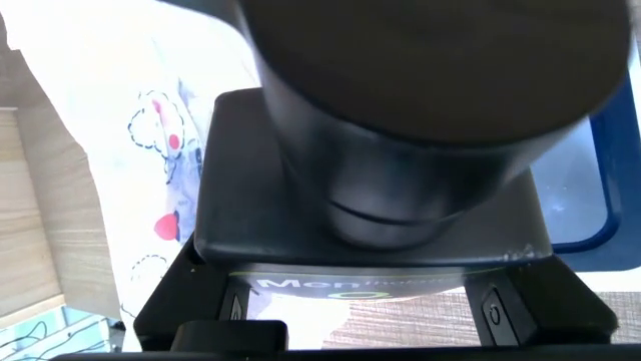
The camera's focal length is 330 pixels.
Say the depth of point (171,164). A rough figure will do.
32 centimeters.
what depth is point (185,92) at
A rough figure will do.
29 centimeters.
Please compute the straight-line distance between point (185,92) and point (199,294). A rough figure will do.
25 centimeters.
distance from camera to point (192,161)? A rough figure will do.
30 centimeters.
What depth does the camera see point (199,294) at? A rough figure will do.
8 centimeters.
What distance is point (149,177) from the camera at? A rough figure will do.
32 centimeters.
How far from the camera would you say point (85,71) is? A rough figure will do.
25 centimeters.
